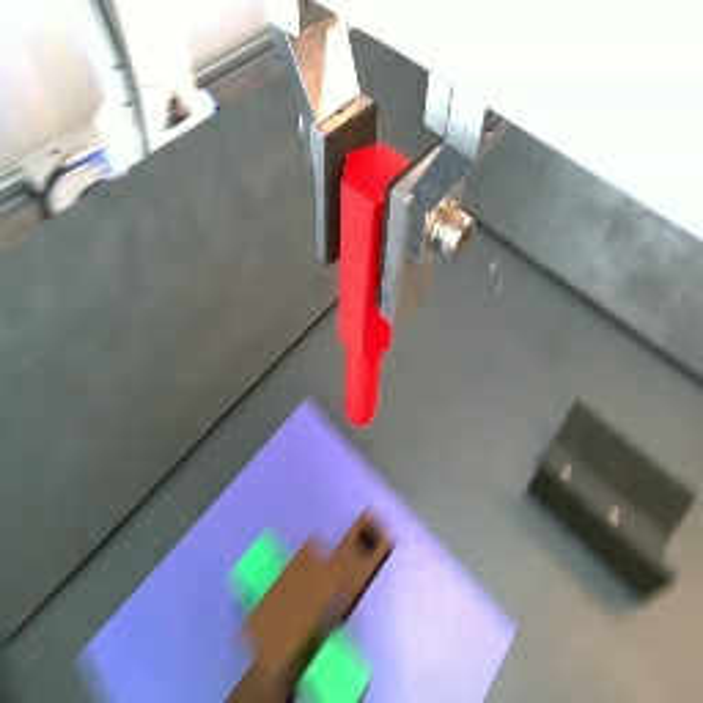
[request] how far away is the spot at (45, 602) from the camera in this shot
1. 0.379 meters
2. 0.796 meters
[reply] 1
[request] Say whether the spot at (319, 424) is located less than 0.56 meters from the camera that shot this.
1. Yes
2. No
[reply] 1
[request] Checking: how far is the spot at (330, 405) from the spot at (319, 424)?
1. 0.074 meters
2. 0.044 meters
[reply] 1
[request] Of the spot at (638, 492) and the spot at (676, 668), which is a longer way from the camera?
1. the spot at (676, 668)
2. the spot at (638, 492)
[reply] 2
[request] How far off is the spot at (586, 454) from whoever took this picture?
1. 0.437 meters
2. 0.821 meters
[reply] 1
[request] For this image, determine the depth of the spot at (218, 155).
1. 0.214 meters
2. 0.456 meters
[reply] 2
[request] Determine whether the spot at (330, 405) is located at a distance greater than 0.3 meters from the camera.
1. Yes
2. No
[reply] 1
